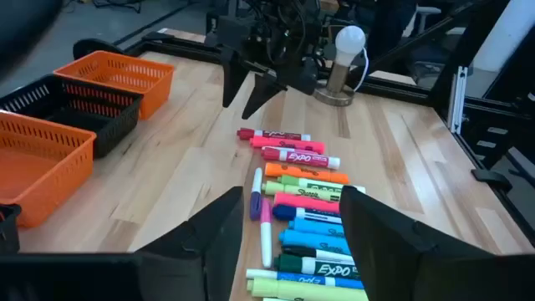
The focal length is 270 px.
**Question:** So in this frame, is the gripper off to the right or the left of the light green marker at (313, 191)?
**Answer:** Left.

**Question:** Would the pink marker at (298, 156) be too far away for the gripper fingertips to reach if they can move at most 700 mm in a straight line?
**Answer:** Nope.

